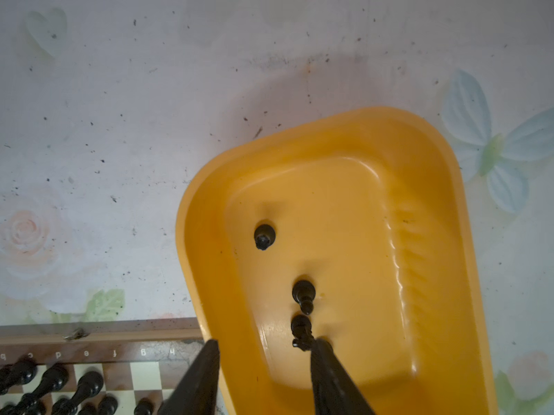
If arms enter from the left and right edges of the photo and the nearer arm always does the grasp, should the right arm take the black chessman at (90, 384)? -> no
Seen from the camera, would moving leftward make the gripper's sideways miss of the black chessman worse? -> no
